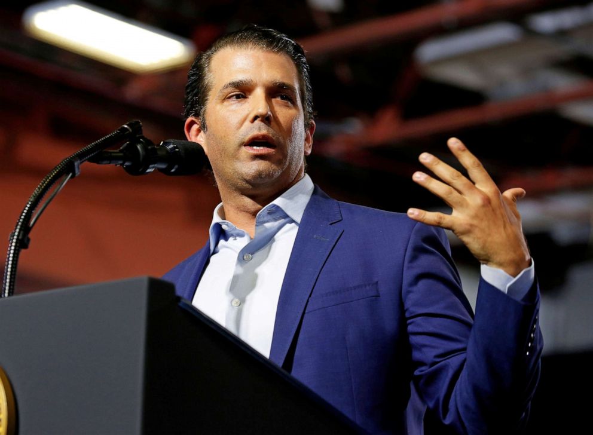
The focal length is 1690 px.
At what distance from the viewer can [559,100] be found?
10711 millimetres

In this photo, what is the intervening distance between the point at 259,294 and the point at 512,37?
7.49 metres

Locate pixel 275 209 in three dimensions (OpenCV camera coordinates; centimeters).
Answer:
(-4, -2, 314)

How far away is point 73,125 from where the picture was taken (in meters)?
10.4

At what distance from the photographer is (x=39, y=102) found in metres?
10.0

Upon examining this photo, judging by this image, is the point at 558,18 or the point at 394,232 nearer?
the point at 394,232

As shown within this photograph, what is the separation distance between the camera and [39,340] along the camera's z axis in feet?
5.69

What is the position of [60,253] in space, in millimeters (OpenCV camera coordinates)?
(-1350, 203, 9633)

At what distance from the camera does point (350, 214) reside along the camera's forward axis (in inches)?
115

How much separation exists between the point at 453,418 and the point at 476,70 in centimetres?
913

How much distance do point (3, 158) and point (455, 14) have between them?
8.65 feet

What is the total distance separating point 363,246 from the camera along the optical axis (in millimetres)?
2729

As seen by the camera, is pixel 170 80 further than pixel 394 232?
Yes

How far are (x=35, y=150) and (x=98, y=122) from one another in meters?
0.80

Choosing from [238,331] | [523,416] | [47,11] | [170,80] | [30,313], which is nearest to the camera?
[30,313]

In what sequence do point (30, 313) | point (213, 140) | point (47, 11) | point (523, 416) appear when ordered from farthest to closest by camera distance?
point (47, 11)
point (213, 140)
point (523, 416)
point (30, 313)

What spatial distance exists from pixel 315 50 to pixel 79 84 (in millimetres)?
1470

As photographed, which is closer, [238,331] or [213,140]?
[238,331]

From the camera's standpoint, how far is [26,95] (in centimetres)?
987

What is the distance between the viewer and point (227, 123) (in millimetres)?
3156

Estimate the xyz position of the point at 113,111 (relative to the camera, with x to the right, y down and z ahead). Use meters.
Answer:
(-1.14, -0.66, 10.53)

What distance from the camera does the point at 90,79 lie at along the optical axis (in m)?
10.1

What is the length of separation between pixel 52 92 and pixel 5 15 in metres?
1.09
